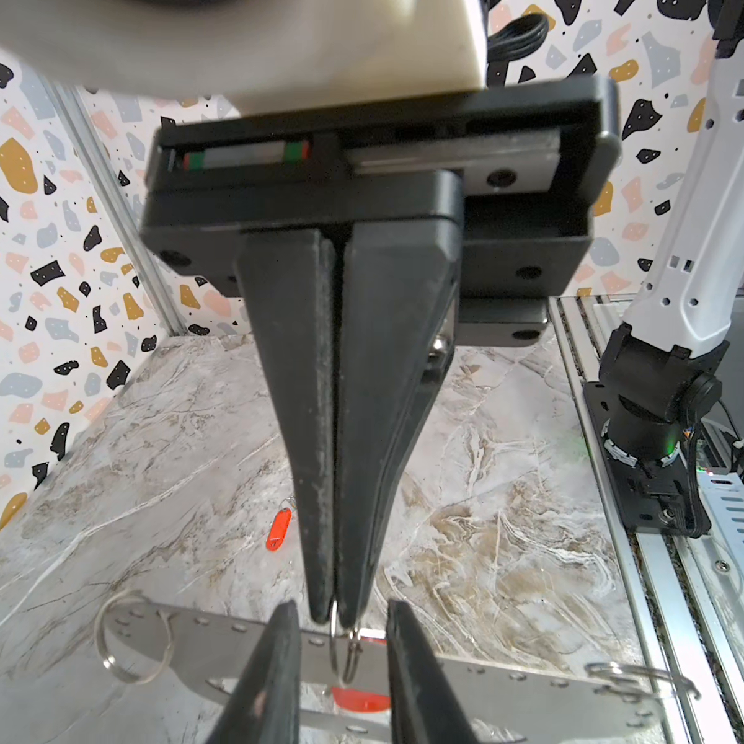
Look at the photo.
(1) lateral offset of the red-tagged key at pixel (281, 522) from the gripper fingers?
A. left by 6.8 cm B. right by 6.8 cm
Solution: A
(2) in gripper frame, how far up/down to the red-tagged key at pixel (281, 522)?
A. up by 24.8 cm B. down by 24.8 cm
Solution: B
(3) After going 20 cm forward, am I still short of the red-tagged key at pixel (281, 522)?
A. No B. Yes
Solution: B
